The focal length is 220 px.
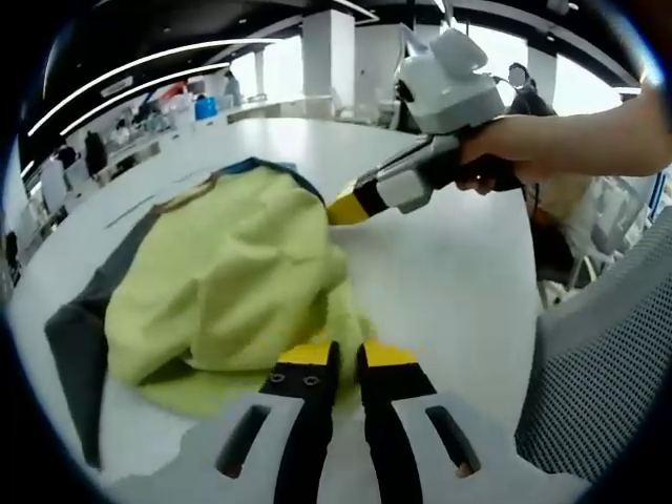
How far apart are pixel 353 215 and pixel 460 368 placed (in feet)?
0.450

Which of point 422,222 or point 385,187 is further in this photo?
point 422,222

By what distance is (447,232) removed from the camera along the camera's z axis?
208 millimetres

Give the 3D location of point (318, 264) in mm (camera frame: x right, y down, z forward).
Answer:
(-16, 9, 133)

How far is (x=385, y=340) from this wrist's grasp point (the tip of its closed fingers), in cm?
2.9

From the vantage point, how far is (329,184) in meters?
0.287

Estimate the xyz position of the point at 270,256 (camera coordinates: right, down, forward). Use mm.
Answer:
(-43, 5, 124)

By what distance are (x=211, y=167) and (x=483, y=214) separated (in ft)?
1.584

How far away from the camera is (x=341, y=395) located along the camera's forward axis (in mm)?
105

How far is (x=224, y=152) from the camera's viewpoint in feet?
1.474

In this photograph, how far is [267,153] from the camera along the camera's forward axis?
40.9 centimetres

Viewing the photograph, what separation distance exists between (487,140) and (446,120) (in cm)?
3.1

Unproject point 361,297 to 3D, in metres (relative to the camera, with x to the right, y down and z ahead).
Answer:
(0.012, 0.034, 0.152)

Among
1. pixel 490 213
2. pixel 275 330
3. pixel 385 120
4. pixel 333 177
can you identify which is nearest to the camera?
pixel 275 330

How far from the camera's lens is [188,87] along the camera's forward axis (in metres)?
3.030

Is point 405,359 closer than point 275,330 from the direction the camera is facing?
Yes

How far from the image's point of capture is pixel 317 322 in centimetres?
12.2

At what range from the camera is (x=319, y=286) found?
0.416 feet

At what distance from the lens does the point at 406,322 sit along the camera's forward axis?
0.137 meters

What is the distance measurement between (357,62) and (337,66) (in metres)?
0.789

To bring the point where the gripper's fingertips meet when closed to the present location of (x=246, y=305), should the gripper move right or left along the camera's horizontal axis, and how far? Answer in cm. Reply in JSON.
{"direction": "left", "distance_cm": 5.0}

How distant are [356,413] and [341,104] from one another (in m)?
3.792

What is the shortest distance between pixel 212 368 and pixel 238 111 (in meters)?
2.805

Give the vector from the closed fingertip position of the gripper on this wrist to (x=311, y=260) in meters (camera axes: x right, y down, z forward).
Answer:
(-0.018, -0.043, 0.009)

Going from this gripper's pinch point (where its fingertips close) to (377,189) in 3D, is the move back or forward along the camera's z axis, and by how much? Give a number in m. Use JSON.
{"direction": "forward", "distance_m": 0.029}

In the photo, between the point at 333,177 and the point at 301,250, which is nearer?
the point at 301,250

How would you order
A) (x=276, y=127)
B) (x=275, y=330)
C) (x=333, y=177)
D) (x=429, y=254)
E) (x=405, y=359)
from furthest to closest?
(x=276, y=127) → (x=333, y=177) → (x=429, y=254) → (x=275, y=330) → (x=405, y=359)
